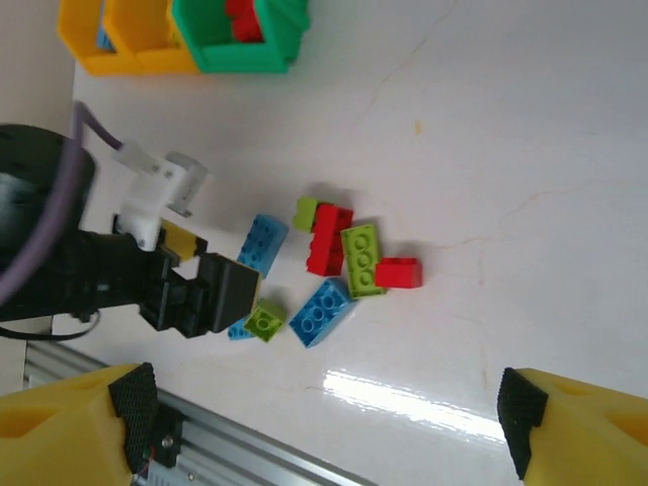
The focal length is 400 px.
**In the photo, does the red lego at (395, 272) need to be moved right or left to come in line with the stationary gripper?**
Left

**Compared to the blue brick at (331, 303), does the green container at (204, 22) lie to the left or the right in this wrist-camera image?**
Left

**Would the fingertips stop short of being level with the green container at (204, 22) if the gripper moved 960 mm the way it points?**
No

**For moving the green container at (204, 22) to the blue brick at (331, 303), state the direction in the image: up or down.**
Down

